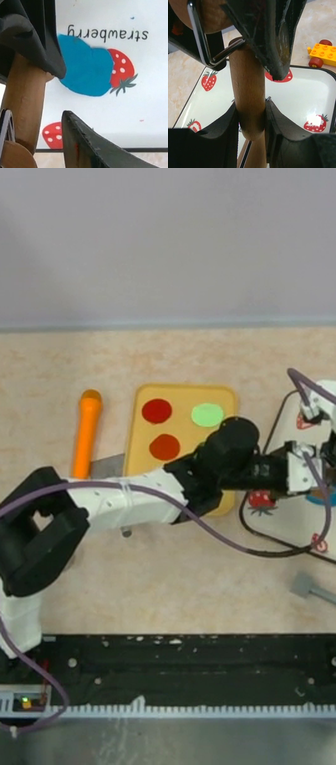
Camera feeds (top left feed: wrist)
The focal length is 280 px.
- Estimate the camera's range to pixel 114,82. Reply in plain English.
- The camera depth at pixel 114,82 is 39.1 centimeters.
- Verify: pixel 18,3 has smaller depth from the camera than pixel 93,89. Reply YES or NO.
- YES
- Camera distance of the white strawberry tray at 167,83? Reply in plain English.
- Along the camera's viewing axis, the white strawberry tray at 167,83 is 41.2 centimeters out.
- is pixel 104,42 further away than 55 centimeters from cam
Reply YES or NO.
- NO
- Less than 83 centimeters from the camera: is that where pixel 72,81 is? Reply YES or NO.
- YES
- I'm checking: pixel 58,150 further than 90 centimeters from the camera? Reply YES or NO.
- NO
